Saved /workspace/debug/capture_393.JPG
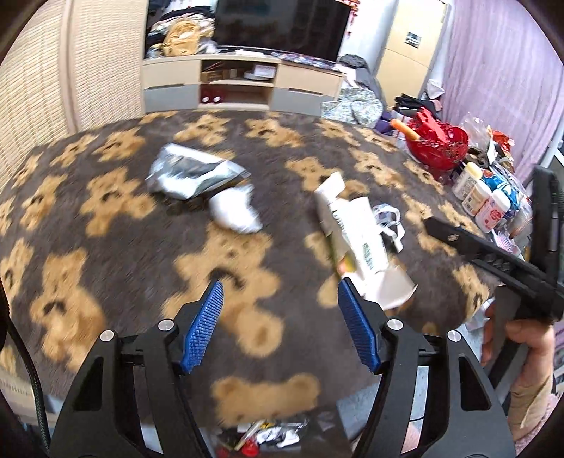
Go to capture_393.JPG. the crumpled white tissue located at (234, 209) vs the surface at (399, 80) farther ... the surface at (399, 80)
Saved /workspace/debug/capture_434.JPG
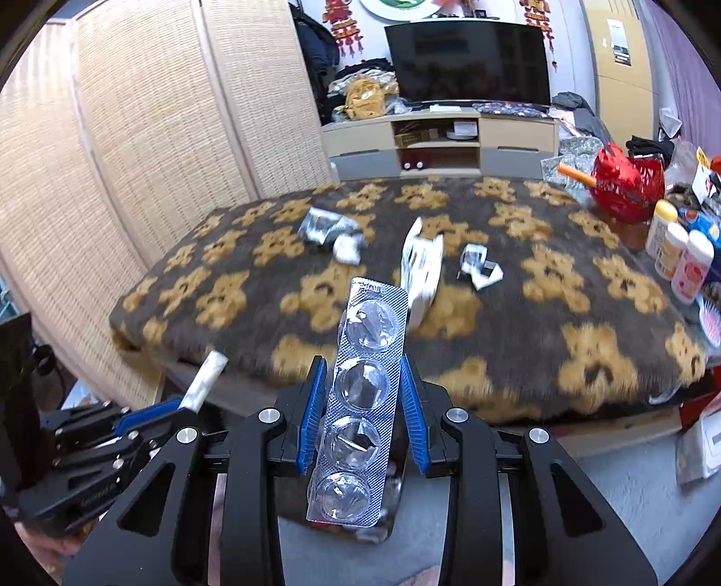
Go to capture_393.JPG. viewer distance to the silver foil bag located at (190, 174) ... 21 cm
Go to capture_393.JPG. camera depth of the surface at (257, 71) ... 119 cm
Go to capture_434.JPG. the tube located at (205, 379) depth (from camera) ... 16 cm
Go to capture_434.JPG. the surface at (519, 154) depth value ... 125 cm
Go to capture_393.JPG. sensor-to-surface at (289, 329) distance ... 16 cm
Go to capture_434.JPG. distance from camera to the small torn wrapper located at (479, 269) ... 32 cm
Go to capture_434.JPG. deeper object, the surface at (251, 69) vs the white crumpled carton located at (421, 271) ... the surface at (251, 69)
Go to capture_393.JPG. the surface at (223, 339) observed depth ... 15 cm
